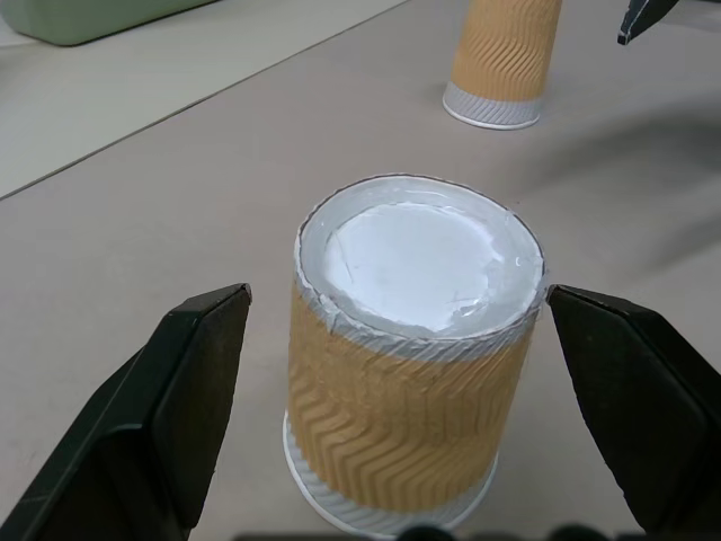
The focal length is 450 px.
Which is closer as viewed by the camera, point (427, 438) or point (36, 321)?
point (427, 438)

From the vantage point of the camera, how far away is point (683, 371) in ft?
0.212

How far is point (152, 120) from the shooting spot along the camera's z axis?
310 mm

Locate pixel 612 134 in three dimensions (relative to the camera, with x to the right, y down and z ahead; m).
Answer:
(0.171, -0.094, 0.301)

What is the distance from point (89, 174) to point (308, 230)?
22.1 centimetres

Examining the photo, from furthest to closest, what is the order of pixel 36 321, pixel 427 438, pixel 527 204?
1. pixel 527 204
2. pixel 36 321
3. pixel 427 438

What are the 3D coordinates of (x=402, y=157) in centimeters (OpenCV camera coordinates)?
(2.6, -7.1, 27.6)

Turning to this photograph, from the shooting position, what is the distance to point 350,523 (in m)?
0.126

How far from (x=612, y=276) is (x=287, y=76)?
289 millimetres

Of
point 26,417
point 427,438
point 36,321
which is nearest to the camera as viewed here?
point 427,438

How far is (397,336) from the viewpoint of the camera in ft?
0.276

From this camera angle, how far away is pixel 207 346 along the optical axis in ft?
0.254

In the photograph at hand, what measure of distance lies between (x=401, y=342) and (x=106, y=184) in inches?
9.35

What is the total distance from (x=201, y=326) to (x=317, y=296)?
0.081ft

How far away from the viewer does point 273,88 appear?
1.141ft

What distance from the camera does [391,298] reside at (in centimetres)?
9.3

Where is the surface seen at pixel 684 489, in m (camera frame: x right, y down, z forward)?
(0.045, 0.031, 0.062)

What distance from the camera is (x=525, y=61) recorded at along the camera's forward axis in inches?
10.97

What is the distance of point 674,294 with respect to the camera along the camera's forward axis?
0.195 m

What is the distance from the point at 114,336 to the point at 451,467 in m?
0.142

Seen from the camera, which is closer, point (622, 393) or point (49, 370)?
point (622, 393)

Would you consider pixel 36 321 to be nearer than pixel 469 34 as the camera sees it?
Yes

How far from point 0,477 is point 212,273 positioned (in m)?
0.102
